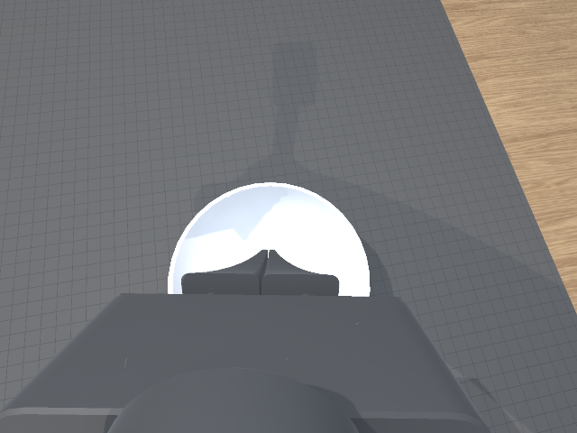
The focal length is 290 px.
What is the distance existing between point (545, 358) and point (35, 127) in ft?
1.681

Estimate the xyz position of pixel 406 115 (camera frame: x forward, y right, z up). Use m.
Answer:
(0.309, 0.127, 0.109)

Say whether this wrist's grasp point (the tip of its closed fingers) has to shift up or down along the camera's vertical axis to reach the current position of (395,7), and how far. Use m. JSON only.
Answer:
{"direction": "up", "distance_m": 0.280}

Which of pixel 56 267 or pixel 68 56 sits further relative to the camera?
pixel 68 56

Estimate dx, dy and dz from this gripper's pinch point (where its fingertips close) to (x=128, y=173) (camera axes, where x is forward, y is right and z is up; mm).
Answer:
(119, -141, 64)

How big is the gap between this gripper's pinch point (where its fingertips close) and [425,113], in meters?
0.262

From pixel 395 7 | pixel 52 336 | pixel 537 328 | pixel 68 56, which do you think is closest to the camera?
pixel 52 336

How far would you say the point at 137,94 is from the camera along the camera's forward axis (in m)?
0.298

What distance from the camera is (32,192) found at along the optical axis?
0.262 meters

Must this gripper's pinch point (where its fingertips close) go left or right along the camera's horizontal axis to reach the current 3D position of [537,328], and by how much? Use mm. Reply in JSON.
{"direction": "right", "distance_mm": 230}

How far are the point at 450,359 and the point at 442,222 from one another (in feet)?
0.394

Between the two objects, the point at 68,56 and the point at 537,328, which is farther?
the point at 68,56

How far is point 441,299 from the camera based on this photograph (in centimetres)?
25.5

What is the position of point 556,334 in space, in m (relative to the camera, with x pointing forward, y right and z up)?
(0.252, 0.235, -0.103)

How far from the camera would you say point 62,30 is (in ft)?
1.035

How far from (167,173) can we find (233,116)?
0.089m

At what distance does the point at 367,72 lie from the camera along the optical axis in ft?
1.058

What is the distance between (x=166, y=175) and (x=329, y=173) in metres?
0.157

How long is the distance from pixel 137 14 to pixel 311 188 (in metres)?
0.285

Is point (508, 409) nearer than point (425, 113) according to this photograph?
Yes

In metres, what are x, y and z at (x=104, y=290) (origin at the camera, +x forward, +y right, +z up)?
(0.241, -0.155, -0.062)

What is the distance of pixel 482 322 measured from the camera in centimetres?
25.1

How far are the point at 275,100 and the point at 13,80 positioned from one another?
268mm

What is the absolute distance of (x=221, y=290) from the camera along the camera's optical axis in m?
0.109

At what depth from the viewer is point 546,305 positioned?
0.259 metres

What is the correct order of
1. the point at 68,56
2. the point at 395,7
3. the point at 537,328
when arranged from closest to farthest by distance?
1. the point at 537,328
2. the point at 68,56
3. the point at 395,7

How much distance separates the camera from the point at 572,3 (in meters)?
1.338
